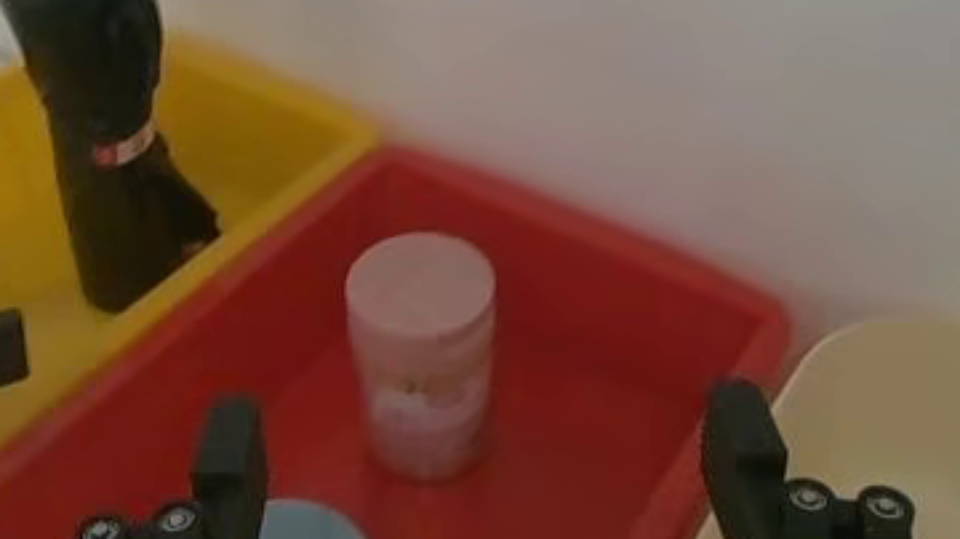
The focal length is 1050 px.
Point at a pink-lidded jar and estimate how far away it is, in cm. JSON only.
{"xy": [422, 289], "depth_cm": 34.8}
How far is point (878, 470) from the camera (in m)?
0.373
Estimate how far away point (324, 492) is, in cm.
38.2
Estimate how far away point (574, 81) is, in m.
0.392
